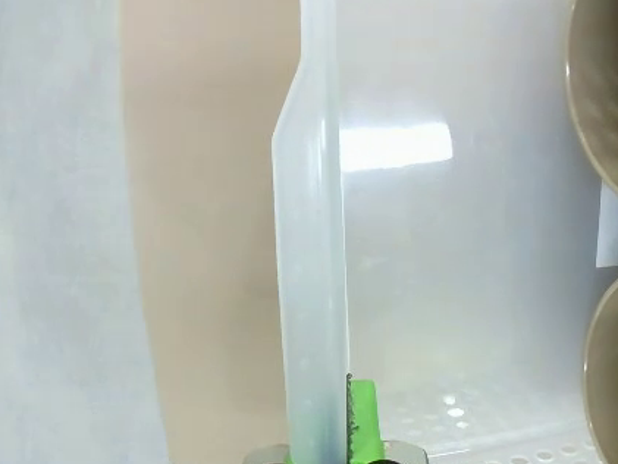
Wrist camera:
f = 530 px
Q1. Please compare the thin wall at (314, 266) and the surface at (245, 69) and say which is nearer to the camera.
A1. the thin wall at (314, 266)

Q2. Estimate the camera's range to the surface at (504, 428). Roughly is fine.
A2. around 22 cm

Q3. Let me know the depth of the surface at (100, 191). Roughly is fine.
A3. around 119 cm

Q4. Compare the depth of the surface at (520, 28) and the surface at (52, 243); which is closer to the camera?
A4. the surface at (520, 28)

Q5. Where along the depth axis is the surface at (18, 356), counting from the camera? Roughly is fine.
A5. around 131 cm

